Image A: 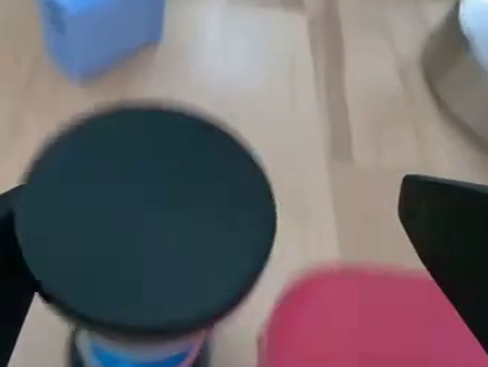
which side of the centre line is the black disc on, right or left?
left
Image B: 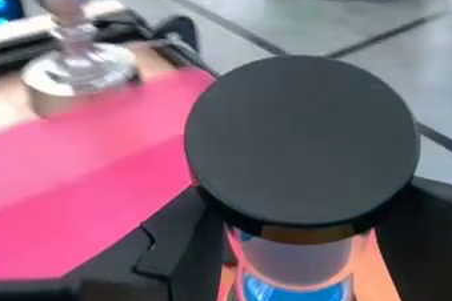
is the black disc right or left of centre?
right
